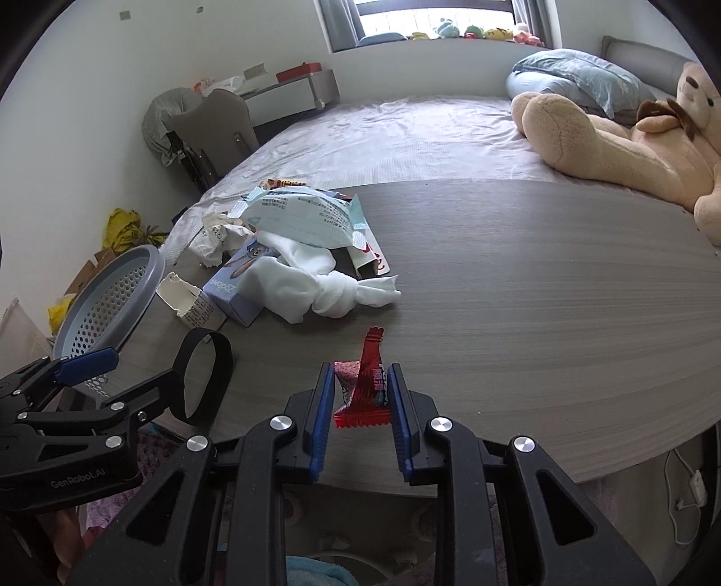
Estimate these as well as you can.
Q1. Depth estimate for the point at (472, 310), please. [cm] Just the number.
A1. 17.1

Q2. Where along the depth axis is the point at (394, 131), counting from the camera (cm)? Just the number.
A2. 77.2

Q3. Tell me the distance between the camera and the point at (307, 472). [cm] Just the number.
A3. 6.1

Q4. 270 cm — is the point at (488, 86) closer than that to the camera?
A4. Yes

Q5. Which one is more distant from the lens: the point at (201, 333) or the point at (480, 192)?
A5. point at (480, 192)

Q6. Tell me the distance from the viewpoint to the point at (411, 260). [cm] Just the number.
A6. 21.4

